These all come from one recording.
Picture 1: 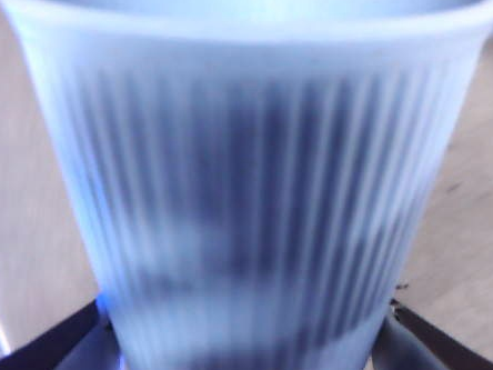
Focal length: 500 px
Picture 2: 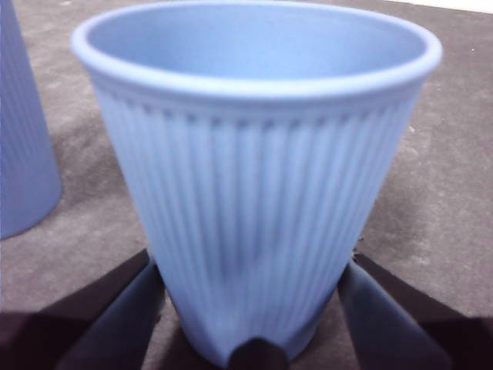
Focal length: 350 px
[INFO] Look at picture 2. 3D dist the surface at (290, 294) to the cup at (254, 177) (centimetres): 4.1
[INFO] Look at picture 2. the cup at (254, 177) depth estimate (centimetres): 6.0
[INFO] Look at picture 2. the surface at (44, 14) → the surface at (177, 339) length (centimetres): 44.3
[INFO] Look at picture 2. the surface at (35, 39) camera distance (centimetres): 35.8
